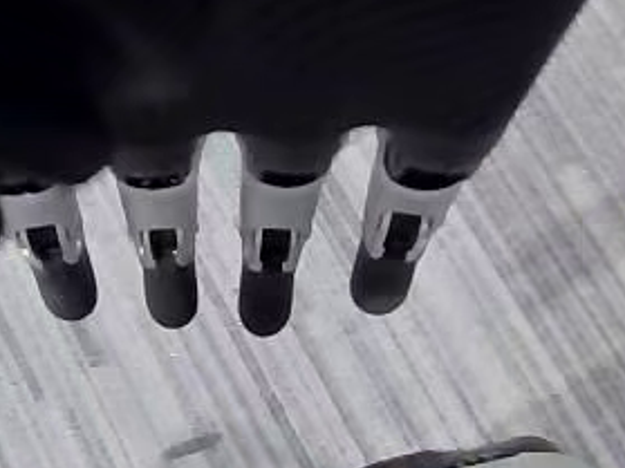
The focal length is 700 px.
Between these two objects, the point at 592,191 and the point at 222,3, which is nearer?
the point at 222,3

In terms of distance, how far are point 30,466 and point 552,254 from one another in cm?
53.1

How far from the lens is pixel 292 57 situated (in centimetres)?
8.6

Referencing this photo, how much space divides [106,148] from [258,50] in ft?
0.07

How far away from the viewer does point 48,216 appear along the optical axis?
172 mm

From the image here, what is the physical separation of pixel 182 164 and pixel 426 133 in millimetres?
44

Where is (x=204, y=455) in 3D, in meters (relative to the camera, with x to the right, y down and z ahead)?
(-0.100, 0.210, 0.645)

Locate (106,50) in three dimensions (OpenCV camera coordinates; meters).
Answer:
(-0.021, -0.018, 0.074)

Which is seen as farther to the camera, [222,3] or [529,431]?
[529,431]

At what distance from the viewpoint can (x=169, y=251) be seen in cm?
17.4

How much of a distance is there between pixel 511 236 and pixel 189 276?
0.54 m

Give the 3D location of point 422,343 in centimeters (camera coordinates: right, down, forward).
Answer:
(9.8, 10.0, 65.5)

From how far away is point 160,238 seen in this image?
169 millimetres

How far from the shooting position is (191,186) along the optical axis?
6.16 inches

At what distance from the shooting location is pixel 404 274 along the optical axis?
19.7 centimetres

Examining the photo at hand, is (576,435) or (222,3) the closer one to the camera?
(222,3)

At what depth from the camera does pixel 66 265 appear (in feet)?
0.62

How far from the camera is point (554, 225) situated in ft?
2.25

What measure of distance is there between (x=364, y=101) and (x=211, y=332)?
59.4 centimetres

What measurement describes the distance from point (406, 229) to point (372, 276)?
0.03m

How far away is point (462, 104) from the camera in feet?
0.34
